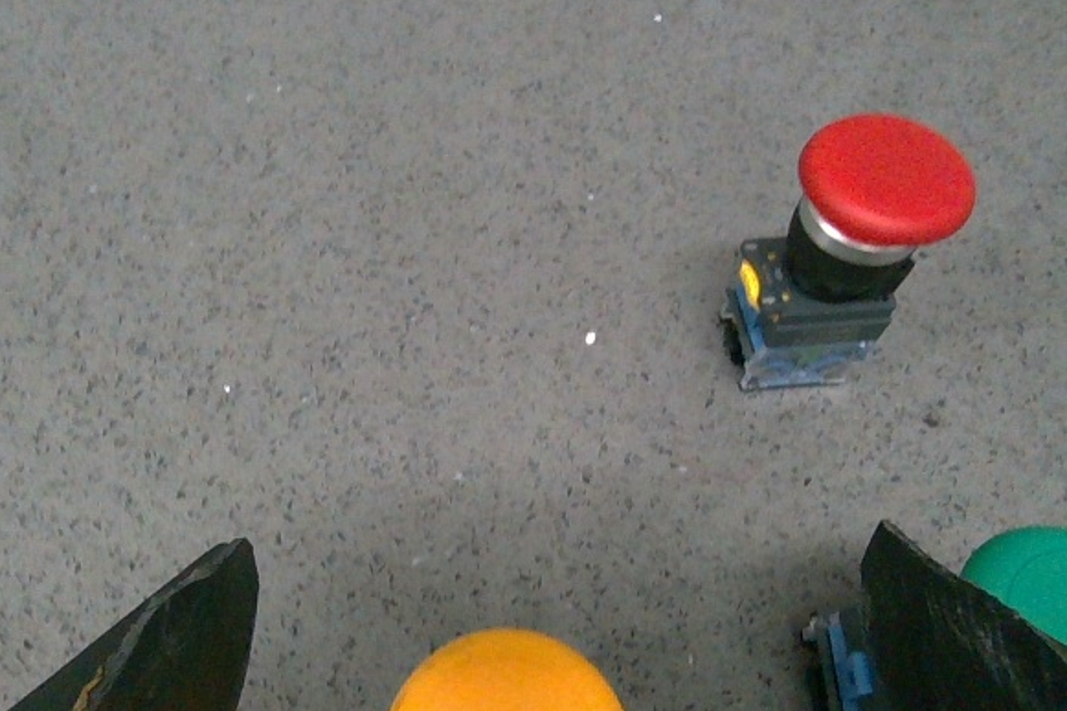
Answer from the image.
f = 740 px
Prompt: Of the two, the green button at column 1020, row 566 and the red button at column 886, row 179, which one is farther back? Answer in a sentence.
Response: As for the green button at column 1020, row 566 and the red button at column 886, row 179, the farther away is the red button.

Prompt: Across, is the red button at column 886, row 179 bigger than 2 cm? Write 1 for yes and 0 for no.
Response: 1

